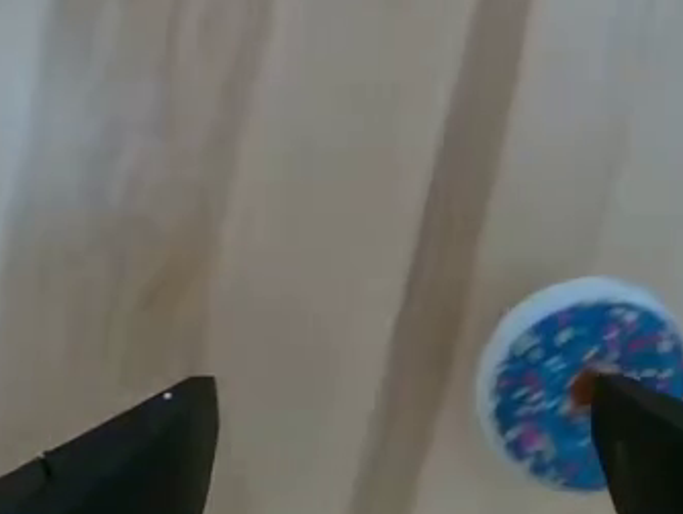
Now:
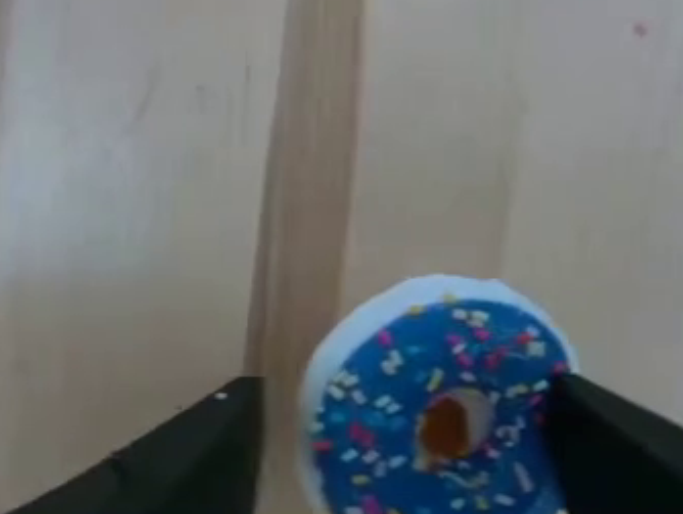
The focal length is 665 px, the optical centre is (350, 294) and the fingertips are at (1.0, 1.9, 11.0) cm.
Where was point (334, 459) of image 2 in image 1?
[506, 396]
